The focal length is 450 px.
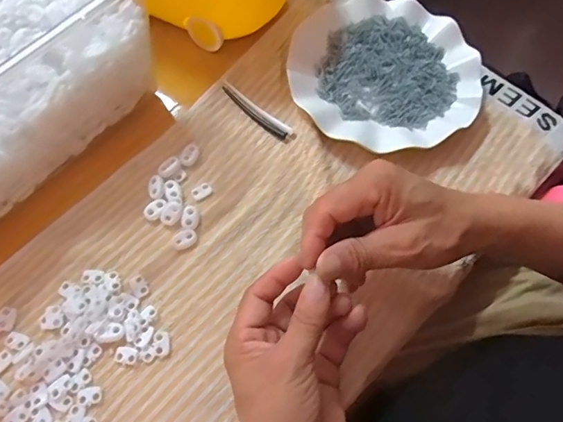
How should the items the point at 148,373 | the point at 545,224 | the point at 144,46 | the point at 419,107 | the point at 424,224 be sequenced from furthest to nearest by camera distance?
the point at 419,107 > the point at 144,46 > the point at 148,373 > the point at 545,224 > the point at 424,224

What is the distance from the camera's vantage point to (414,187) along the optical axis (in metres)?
0.284

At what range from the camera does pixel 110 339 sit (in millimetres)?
343

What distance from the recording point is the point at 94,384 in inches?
13.23

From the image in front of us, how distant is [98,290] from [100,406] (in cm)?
8.9

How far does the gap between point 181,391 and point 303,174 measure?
0.210m

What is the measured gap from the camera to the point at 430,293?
36.8cm

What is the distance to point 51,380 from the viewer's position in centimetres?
33.5

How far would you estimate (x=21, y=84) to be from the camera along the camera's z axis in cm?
35.1

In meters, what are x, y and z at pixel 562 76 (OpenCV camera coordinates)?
(0.956, -0.457, 1.553)

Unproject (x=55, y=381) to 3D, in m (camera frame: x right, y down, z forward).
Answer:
(-0.171, 0.129, 0.334)

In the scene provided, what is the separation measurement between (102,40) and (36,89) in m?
0.064

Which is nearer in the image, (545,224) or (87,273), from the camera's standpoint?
(545,224)

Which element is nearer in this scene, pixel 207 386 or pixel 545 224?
pixel 545 224

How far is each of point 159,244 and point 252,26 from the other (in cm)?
23.5

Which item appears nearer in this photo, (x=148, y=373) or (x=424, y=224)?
(x=424, y=224)

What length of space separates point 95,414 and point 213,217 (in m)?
0.179

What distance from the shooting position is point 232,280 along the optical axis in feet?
1.228

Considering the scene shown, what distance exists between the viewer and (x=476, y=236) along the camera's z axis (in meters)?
0.289

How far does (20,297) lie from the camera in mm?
365

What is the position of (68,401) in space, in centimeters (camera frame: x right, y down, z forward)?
(-15.9, 14.3, 32.9)

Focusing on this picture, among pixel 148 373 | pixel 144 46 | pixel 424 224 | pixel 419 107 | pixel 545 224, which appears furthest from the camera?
pixel 419 107

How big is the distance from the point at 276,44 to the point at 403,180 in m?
0.268
